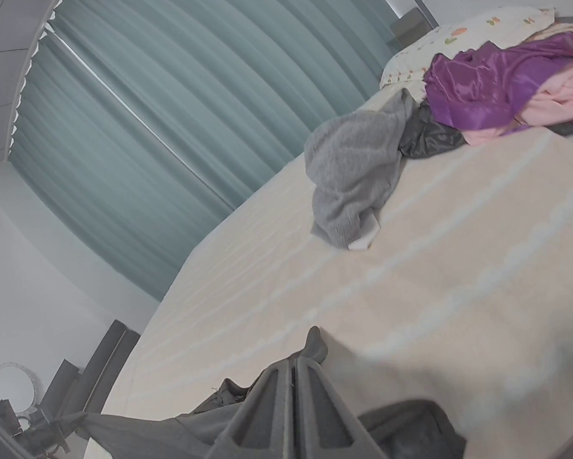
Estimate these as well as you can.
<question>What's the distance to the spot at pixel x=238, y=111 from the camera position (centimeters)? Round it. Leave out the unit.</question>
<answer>132</answer>
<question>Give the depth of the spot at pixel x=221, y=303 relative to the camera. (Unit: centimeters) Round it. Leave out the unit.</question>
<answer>45</answer>
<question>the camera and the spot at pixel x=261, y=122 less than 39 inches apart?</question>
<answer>no</answer>
